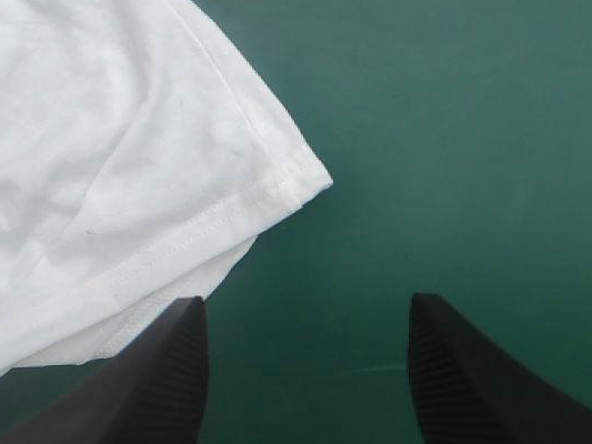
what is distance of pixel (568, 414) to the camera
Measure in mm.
The depth is 75 millimeters.
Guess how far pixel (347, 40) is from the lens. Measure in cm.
The depth is 23.0 centimeters.
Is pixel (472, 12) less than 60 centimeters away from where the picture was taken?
yep
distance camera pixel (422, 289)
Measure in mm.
Its depth is about 255 millimeters.
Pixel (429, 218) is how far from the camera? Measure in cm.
It's roughly 24.8 centimeters from the lens.
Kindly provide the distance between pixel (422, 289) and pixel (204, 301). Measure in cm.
My estimate is 9.9 centimeters.
